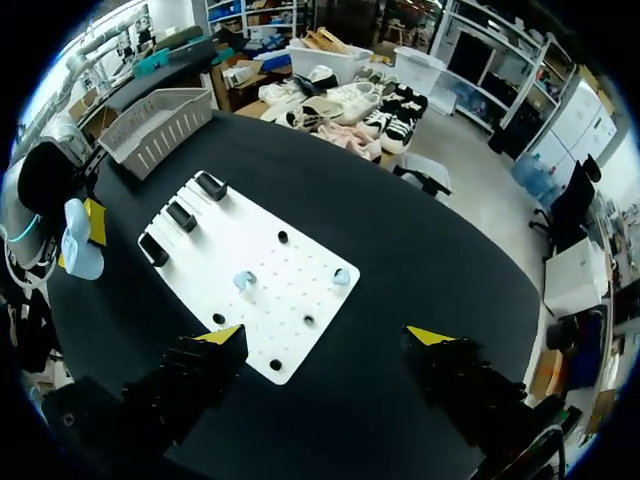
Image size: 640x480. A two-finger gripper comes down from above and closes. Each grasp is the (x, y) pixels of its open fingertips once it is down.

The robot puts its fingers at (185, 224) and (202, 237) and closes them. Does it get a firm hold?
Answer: Yes

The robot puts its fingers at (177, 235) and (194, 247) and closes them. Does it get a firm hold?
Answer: No

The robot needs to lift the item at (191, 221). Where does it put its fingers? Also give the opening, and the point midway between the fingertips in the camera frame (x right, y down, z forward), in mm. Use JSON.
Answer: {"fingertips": [[187, 217], [207, 239]], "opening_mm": 55, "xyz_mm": [-167, -30, 238]}

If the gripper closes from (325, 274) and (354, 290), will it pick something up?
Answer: Yes

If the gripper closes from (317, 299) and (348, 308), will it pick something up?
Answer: No

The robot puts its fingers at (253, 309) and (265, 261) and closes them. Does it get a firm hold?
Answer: No

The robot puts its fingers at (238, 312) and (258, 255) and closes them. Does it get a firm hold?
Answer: Yes

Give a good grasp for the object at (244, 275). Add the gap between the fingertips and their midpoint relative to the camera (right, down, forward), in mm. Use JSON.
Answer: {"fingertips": [[224, 277], [270, 287]], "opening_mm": 56, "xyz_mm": [-85, 34, 219]}

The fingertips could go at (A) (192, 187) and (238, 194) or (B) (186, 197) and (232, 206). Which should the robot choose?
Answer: A

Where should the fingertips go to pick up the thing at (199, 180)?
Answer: [[203, 201], [223, 180]]

